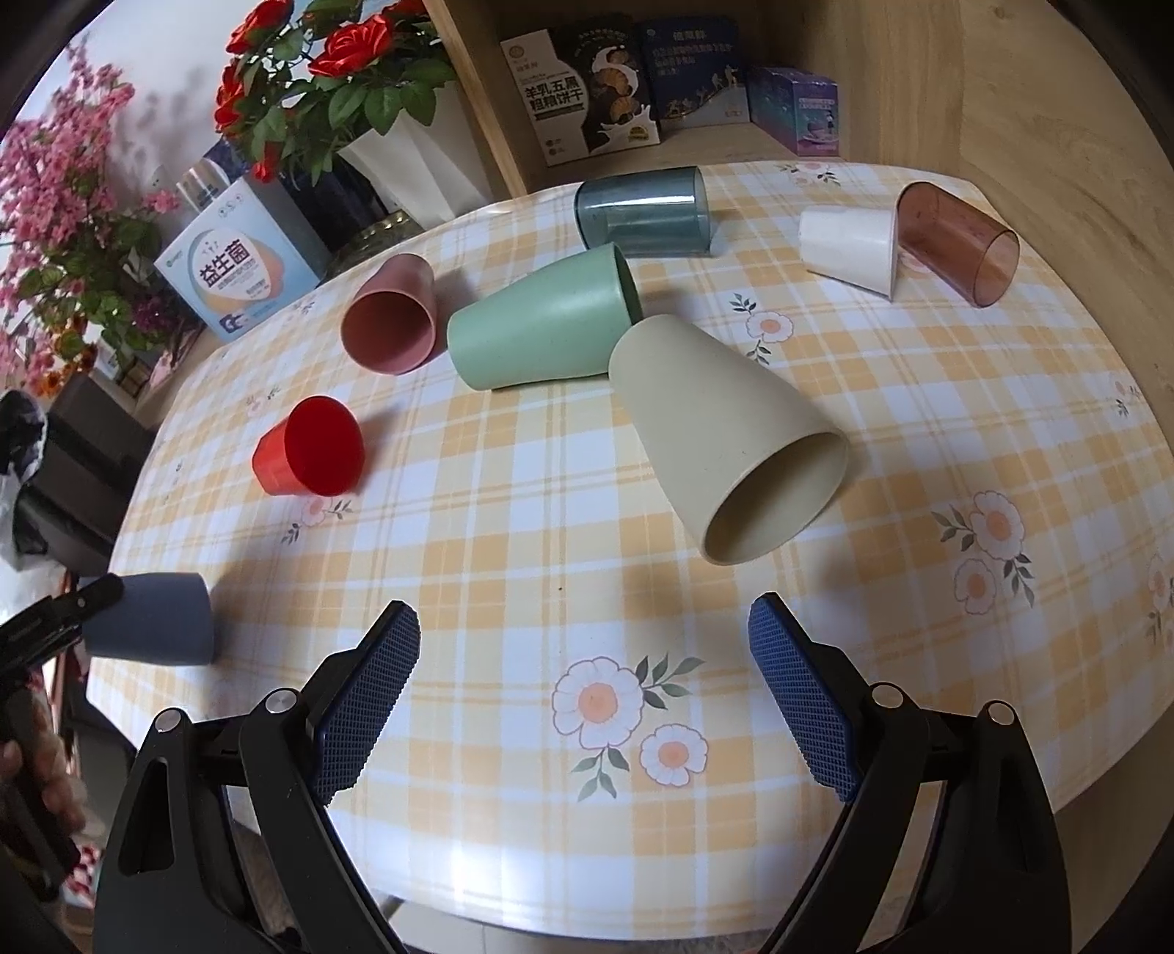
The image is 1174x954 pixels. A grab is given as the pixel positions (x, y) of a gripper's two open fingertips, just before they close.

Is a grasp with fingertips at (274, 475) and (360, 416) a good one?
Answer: No

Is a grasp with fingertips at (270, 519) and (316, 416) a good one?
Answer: Yes

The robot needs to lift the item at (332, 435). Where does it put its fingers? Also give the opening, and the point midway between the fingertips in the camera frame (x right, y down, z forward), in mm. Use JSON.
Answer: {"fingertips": [[282, 499], [346, 398]], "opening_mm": 80, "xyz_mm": [-173, -27, 259]}

